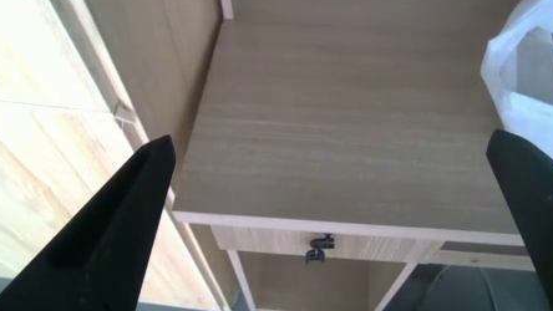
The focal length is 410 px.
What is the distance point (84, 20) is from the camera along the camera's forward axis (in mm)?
320

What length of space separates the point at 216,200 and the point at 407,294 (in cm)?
83.1

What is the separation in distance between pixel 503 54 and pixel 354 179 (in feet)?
0.773

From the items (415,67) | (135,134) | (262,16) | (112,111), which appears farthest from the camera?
(262,16)

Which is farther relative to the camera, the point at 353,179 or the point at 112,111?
the point at 353,179

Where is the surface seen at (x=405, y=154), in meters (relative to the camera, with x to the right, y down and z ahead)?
(0.157, 0.000, 0.492)

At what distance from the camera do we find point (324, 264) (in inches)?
40.13

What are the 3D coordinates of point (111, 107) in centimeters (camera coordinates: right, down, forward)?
(-15.2, -4.4, 38.4)

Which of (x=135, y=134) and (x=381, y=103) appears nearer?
(x=135, y=134)

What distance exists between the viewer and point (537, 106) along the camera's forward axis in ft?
1.258

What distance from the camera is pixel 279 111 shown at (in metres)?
0.532

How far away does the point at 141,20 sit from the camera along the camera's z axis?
402mm

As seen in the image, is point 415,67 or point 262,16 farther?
point 262,16

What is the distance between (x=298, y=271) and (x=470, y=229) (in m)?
0.636

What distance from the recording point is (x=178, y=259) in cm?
72.4

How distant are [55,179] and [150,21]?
0.246m

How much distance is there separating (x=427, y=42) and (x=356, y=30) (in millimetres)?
107

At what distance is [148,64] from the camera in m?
0.428

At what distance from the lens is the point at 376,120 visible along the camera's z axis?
20.61 inches

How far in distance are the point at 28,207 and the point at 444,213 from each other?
579mm

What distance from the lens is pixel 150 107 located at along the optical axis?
443 mm

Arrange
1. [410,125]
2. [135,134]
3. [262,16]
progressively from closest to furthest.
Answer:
1. [135,134]
2. [410,125]
3. [262,16]

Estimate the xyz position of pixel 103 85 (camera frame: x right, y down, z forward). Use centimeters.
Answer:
(-15.1, -6.1, 36.6)
